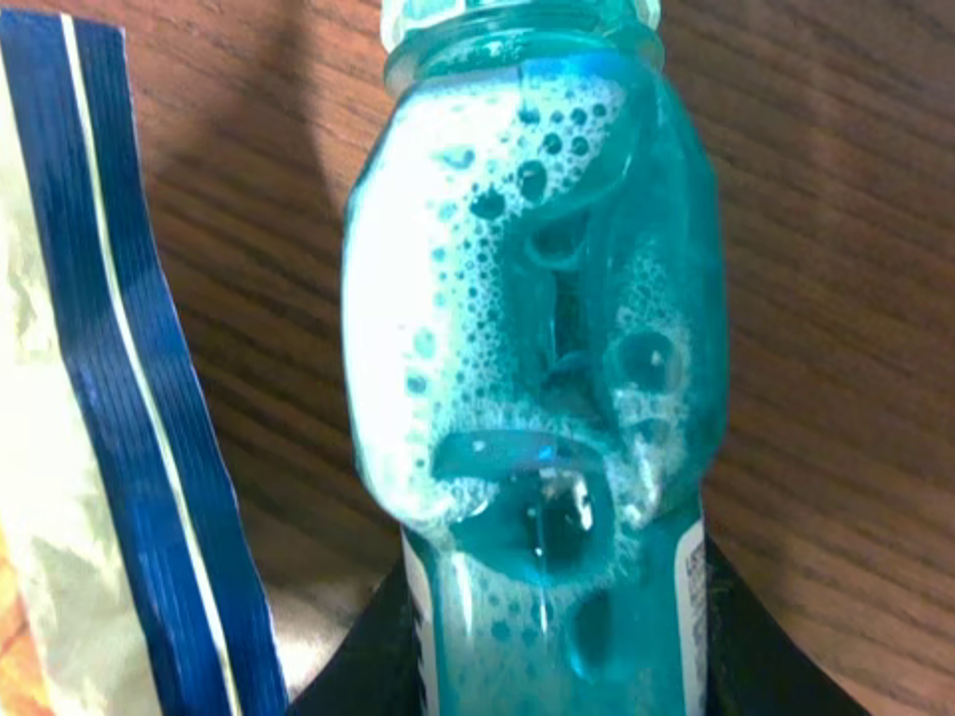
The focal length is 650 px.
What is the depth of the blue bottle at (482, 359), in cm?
7.3
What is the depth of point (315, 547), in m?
0.12
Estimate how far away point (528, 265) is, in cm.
6.7
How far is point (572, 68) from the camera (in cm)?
6.9
